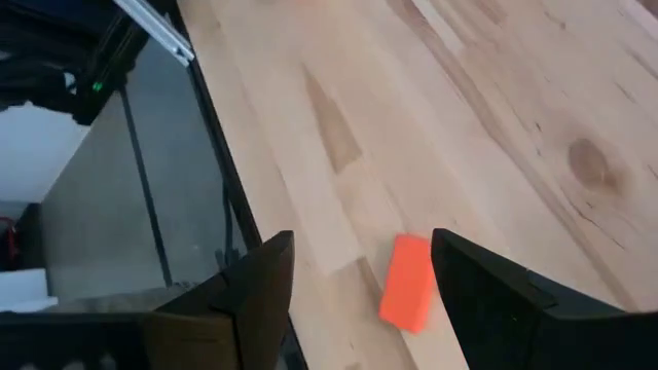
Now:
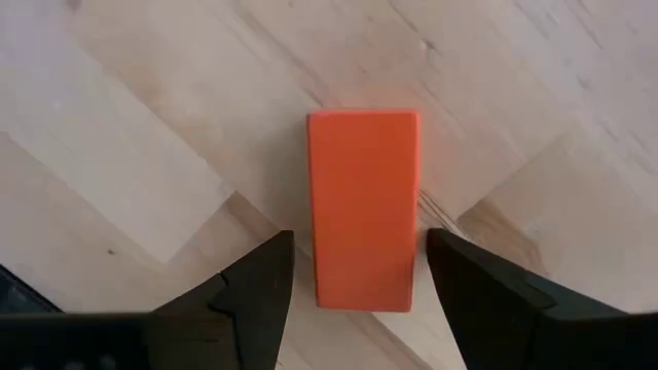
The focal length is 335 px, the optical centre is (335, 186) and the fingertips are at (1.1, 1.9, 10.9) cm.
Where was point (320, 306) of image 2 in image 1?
[380, 321]
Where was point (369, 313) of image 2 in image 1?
[401, 335]
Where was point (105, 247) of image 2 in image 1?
[305, 260]
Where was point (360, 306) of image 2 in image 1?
[397, 322]
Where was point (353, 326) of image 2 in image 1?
[392, 341]
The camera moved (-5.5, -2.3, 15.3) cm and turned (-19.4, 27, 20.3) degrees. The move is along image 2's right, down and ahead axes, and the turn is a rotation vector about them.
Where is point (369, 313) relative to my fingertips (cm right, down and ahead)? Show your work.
Same point in image 1: (401, 335)
Lens distortion: small
Corrected for the turn = (401, 335) rotated by (19.4, -27, -20.3) degrees = (268, 211)
Parallax in y = 211 − 313 = -102 px
Pixels from centre = 211 − 186 = 25 px
Depth = (focal length × move down − pixels from centre × move ahead) ÷ parallax = (335 × (-2.3) − 25 × 15.3) ÷ (-102) = (-770.5 − 382.5) ÷ (-102) = -1153 ÷ (-102) = 11.3 cm
Right of the camera = (x − centre x) × depth ÷ focal length = (369 − 335) × 11.3 ÷ 335 = 1.1 cm
Down from the camera = (y − centre y) × depth ÷ focal length = (313 − 186) × 11.3 ÷ 335 = 4.3 cm
Offset = (right, down, depth) − fingertips = (1.1, 4.3, 11.3) − (1.1, 1.9, 10.9) = (0.0, 2.4, 0.4) cm
Between the fingers? no
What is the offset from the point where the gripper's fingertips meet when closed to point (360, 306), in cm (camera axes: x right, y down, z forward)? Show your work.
Same point in image 1: (397, 322)
Lens distortion: small
Corrected for the turn = (397, 322) rotated by (19.4, -27, -20.3) degrees = (260, 202)
Parallax in y = 202 − 306 = -104 px
Pixels from centre = 202 − 186 = 16 px
Depth = (focal length × move down − pixels from centre × move ahead) ÷ parallax = (335 × (-2.3) − 16 × 15.3) ÷ (-104) = (-770.5 − 244.8) ÷ (-104) = -1015.3 ÷ (-104) = 9.8 cm
Right of the camera = (x − centre x) × depth ÷ focal length = (360 − 335) × 9.8 ÷ 335 = 0.7 cm
Down from the camera = (y − centre y) × depth ÷ focal length = (306 − 186) × 9.8 ÷ 335 = 3.5 cm
Offset = (right, down, depth) − fingertips = (0.7, 3.5, 9.8) − (1.1, 1.9, 10.9) = (-0.4, 1.6, -1.1) cm
Between the fingers? maybe
